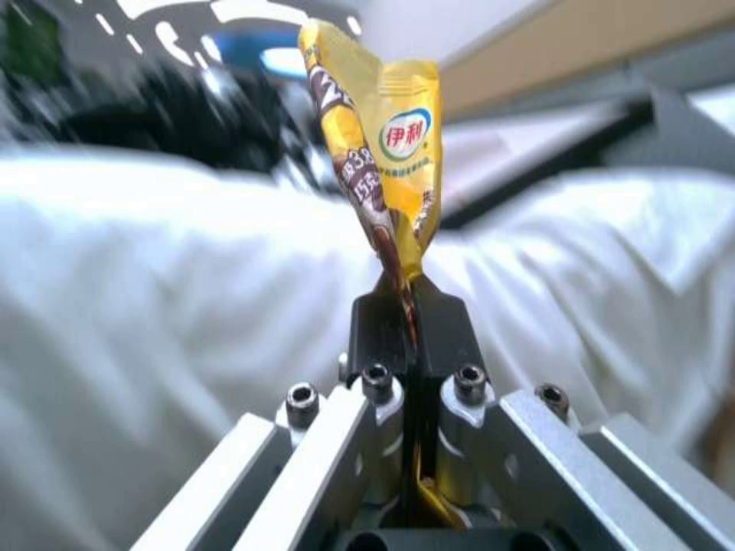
Where along the depth axis is the surface at (370, 328), counting from the camera (millimetres)? A rough figure will do. Return JSON.
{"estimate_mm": 118}
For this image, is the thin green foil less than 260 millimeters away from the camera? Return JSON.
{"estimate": null}
the depth at the surface at (386, 167) (millimetres)? A rough figure will do. Return JSON.
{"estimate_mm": 133}
